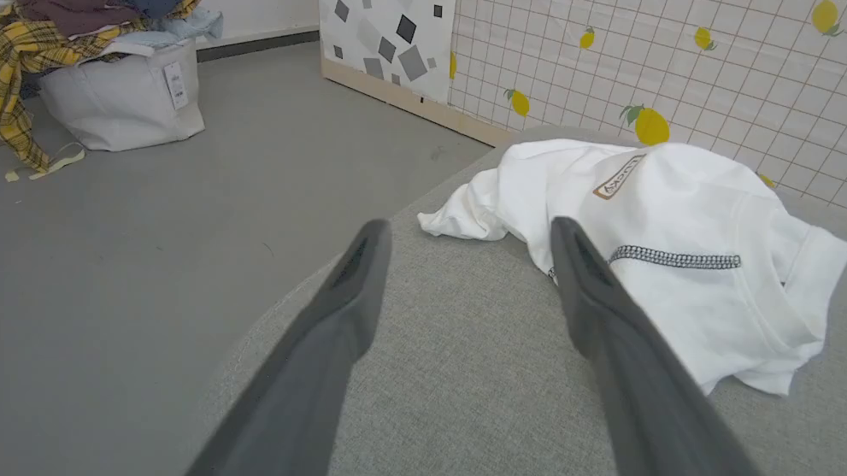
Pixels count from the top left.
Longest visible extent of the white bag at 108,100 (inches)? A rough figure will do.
14
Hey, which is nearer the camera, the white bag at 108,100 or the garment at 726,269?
garment
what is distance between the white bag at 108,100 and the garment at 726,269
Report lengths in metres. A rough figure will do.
1.28
